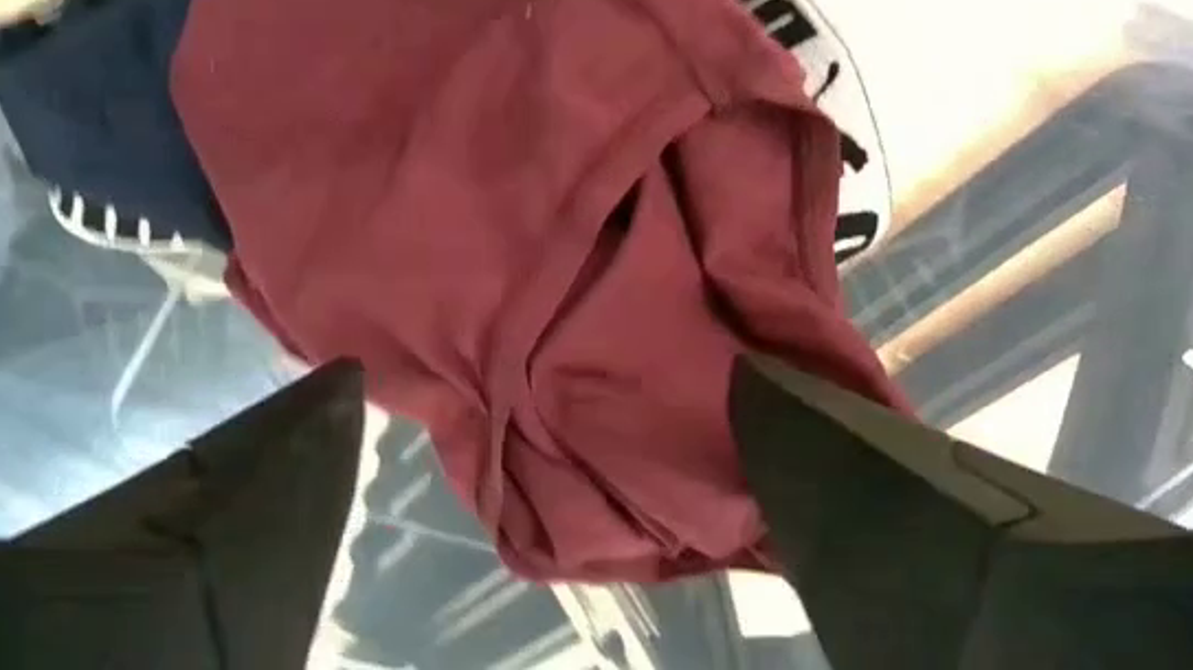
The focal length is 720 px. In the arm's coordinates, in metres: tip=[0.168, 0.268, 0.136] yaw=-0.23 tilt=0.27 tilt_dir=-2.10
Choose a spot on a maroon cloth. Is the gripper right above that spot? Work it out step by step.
Maroon cloth: pixel (502, 209)
Where the gripper would land: (569, 326)
Error right in the image ≈ -0.013 m
Error up in the image ≈ 0.013 m
Image right, in the arm's axes = (cos(yaw), sin(yaw)) = (cos(-0.23), sin(-0.23)) = (0.974, -0.228)
Image up, in the arm's axes = (-sin(yaw), cos(yaw)) = (0.228, 0.974)
Move = error right × image right + error up × image up = -0.013 × (0.974, -0.228) + 0.013 × (0.228, 0.974) = (-0.010, 0.016) m
Goal = tip + move = (0.168, 0.268) + (-0.010, 0.016) = (0.158, 0.284) m
Length of the move = √((-0.010)² + 0.016²) = 0.019 m
Lined up (within 0.02 m)? 0.019 < 0.02, so yes
